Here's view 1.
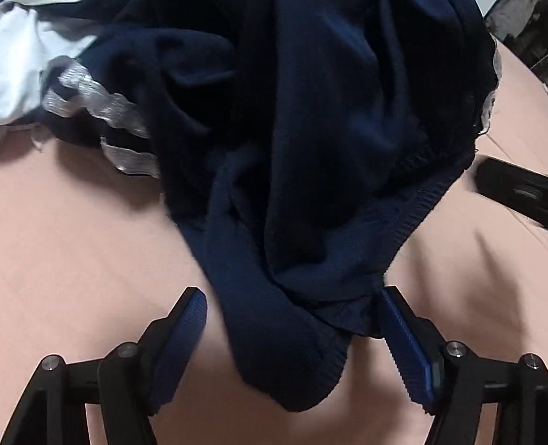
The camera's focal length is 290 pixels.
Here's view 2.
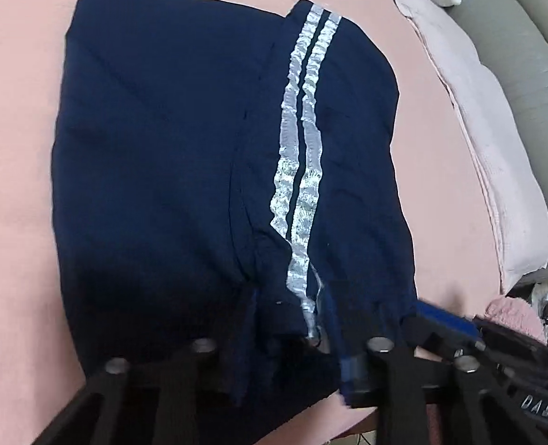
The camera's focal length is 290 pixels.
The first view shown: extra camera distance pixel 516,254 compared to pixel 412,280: 4.2 centimeters.
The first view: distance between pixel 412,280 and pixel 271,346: 11.1 centimeters.
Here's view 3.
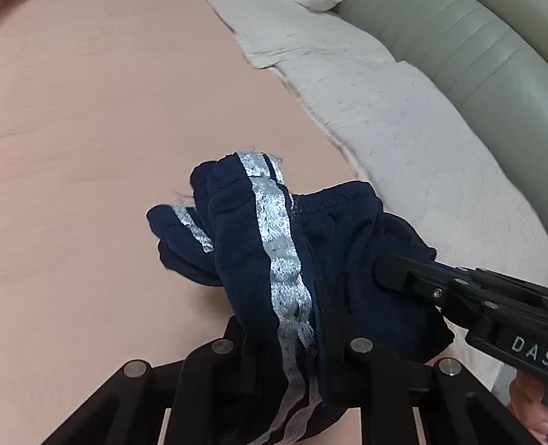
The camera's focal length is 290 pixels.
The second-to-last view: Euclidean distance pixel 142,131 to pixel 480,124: 59.9 centimeters.
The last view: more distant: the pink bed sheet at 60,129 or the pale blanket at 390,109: The pale blanket.
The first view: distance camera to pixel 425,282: 18.1 centimeters.
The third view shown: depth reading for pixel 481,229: 36.7 centimeters.
